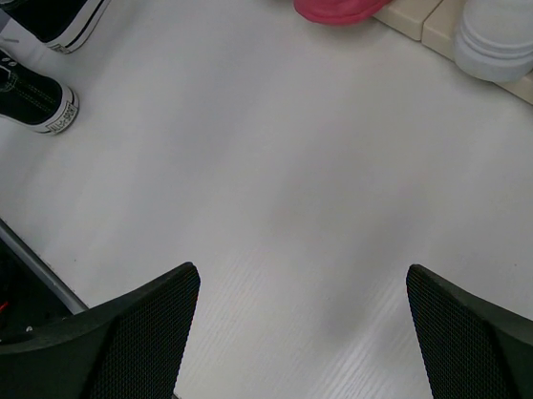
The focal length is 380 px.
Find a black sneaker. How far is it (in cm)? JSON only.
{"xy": [34, 100], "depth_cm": 40.1}
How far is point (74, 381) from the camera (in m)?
0.07
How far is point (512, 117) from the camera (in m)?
0.31
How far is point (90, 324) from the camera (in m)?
0.09
